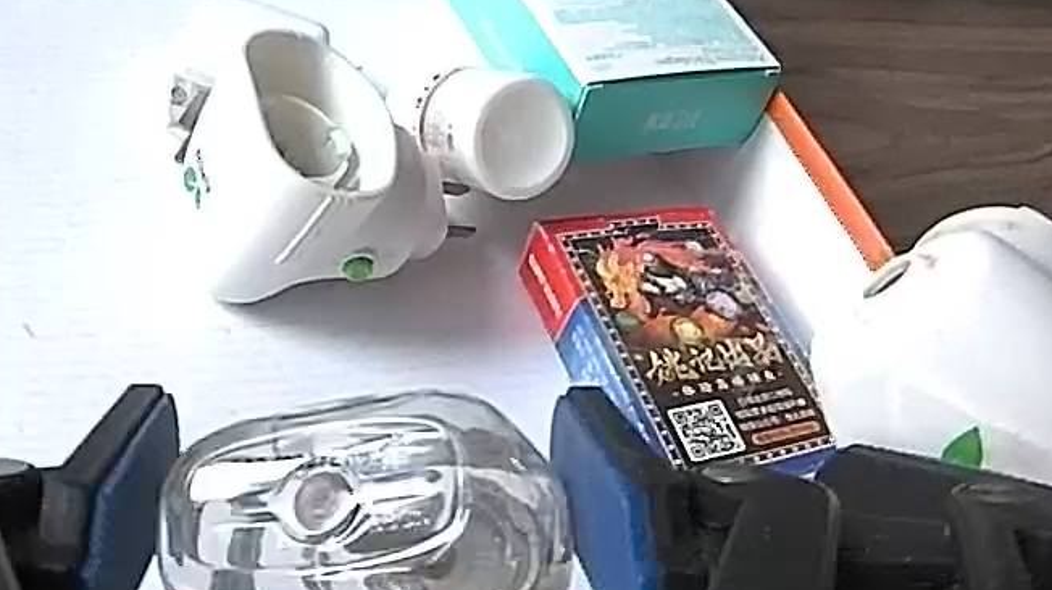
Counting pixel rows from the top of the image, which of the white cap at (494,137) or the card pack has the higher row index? the card pack
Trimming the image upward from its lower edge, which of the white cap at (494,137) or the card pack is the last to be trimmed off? the white cap
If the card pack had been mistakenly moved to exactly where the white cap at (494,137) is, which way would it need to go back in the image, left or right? right
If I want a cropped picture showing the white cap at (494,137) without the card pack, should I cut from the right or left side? right
